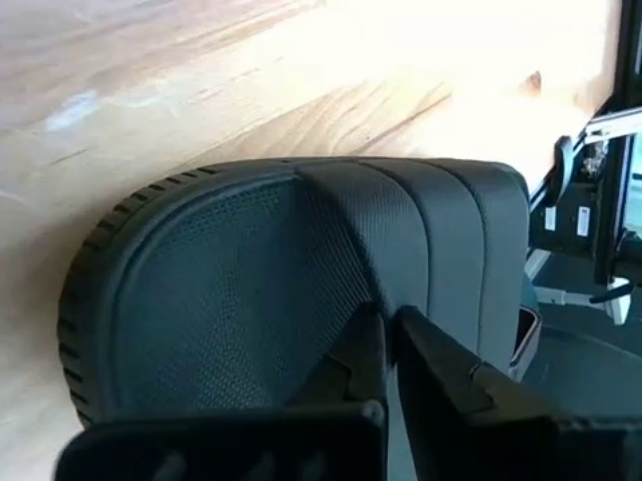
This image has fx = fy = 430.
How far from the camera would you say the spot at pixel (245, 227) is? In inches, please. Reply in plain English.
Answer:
The spot at pixel (245, 227) has a depth from the camera of 4.1 inches.
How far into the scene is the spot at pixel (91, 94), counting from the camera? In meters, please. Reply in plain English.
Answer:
The range from the camera to the spot at pixel (91, 94) is 0.099 meters.
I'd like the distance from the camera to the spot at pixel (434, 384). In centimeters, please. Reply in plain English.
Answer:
In camera coordinates, the spot at pixel (434, 384) has a depth of 6.8 centimeters.
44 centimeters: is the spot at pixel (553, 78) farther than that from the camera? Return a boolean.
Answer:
false
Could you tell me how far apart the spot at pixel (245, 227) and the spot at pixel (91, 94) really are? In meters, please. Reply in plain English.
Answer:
The distance separating the spot at pixel (245, 227) and the spot at pixel (91, 94) is roughly 0.044 meters.
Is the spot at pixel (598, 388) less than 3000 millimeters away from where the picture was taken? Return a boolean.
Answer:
true
